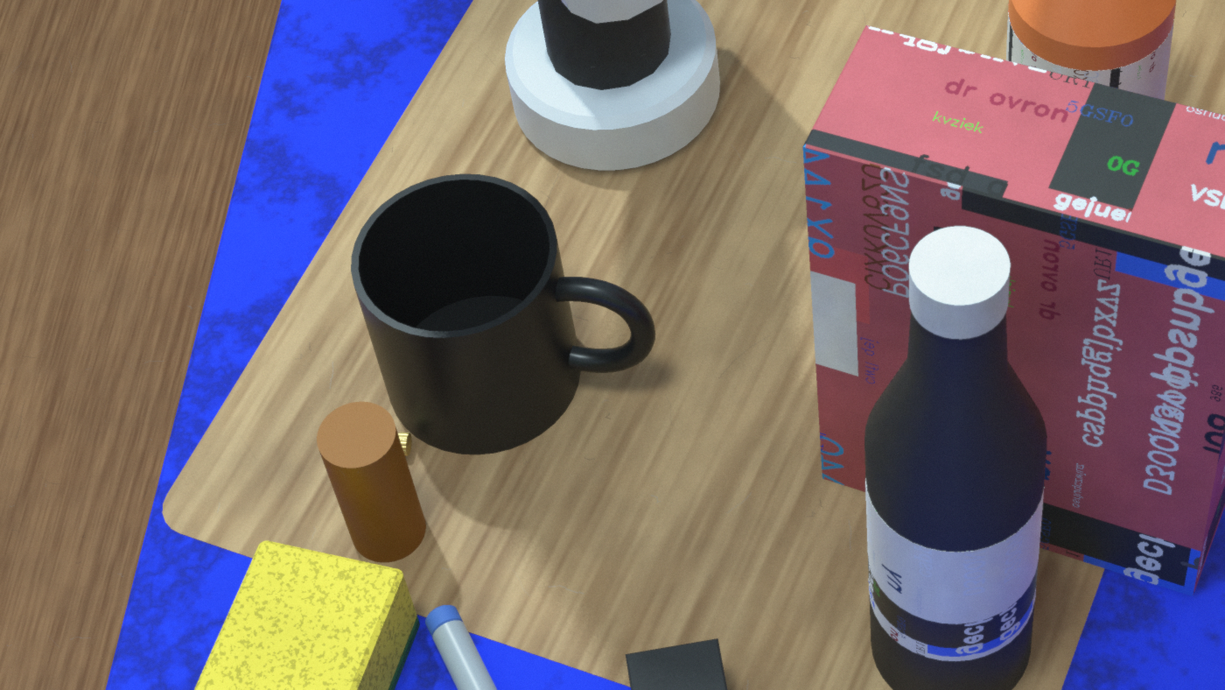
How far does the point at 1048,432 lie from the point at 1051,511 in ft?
0.17

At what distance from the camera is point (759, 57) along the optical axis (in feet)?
3.54

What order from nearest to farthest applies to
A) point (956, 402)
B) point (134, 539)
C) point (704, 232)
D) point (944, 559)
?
point (956, 402) → point (944, 559) → point (704, 232) → point (134, 539)

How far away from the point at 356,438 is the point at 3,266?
4.707 ft

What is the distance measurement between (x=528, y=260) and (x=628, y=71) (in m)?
0.10

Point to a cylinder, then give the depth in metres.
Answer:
[372, 481], 0.894 metres

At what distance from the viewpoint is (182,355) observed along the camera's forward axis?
7.070 ft

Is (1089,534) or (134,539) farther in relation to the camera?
(134,539)

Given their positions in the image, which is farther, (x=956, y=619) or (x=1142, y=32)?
(x=1142, y=32)

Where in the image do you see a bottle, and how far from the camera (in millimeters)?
(955, 482), 758 millimeters

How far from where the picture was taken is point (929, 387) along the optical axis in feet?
2.42

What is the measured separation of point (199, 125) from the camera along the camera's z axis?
2.32 meters

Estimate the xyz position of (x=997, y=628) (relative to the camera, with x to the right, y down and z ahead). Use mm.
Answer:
(136, 100, 831)

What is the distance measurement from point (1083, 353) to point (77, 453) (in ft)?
4.75

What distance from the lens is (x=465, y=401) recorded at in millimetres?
936

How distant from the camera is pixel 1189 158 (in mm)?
759

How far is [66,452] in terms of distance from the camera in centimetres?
210.4

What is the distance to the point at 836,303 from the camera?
84.2 cm

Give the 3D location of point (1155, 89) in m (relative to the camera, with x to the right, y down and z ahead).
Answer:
(0.223, -0.105, 0.971)
